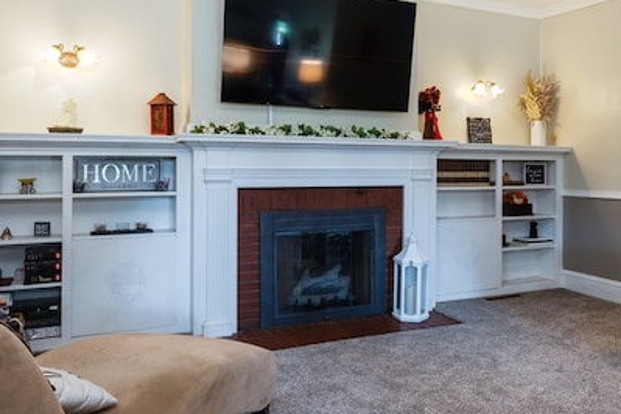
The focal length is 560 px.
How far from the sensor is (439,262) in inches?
183

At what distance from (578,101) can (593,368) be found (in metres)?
2.62

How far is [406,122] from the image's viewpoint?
451cm

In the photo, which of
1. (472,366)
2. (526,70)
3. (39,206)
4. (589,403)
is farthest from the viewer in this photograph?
(526,70)

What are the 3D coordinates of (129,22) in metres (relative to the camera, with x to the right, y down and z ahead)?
(-1.23, -1.27, 3.89)

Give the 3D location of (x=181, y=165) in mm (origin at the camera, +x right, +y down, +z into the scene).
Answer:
(-847, -279, 3797)

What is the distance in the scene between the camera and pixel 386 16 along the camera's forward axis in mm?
4205

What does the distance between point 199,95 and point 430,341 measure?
7.38 ft

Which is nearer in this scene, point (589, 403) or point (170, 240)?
point (589, 403)

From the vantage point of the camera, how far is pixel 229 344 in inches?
97.7

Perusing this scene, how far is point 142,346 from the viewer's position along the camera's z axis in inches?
90.9

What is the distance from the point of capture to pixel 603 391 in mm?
2809

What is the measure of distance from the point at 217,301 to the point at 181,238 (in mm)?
477

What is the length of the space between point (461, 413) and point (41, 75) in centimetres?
324

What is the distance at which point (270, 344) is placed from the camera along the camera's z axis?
3619 millimetres

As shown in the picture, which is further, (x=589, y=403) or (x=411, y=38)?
(x=411, y=38)

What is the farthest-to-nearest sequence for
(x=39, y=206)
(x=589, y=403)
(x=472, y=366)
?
(x=39, y=206) → (x=472, y=366) → (x=589, y=403)

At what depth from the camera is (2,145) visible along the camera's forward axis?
3379 millimetres

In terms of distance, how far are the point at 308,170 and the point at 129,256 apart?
130 cm

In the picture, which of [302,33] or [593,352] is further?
[302,33]

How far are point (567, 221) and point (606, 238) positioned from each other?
44cm

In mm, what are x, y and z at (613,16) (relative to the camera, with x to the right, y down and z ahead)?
(2543, -1594, 4413)

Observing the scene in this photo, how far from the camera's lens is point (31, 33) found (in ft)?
12.2
